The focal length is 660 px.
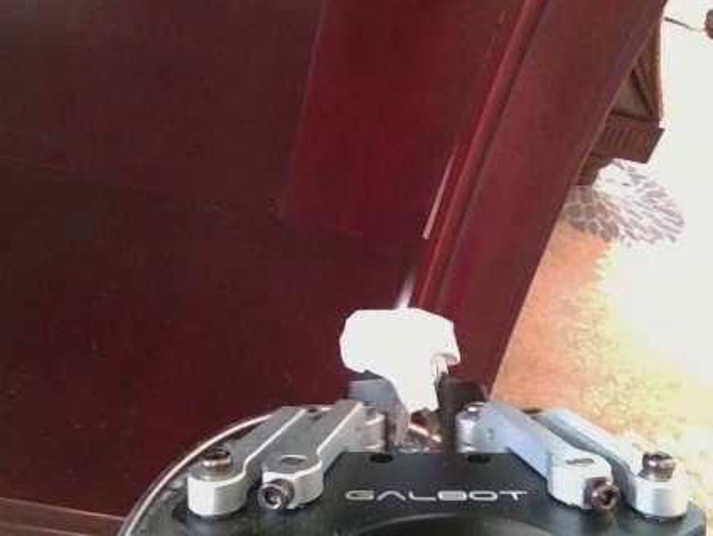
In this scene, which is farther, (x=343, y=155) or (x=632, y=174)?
(x=632, y=174)

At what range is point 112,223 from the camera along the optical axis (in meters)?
0.78

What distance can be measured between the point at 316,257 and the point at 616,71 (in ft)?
1.68

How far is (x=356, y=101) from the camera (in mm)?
748

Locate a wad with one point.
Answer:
(398, 341)

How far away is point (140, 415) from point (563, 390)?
0.50 m

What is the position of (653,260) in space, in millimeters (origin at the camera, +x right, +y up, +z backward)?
(496, 13, -1080)

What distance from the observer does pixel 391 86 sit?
2.406 ft

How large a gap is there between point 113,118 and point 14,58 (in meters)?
0.12

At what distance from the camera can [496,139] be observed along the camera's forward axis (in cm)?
37.9

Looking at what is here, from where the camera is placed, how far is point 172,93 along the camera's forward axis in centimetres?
75.6

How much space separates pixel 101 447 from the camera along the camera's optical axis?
568mm

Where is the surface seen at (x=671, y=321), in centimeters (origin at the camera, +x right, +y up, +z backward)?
(47.1, -7.9, -96.7)

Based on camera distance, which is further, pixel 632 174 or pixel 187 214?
pixel 632 174

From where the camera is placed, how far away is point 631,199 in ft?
4.02

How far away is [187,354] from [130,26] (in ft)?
1.18

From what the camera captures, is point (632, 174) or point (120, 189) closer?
point (120, 189)

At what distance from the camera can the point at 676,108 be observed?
66.34 inches
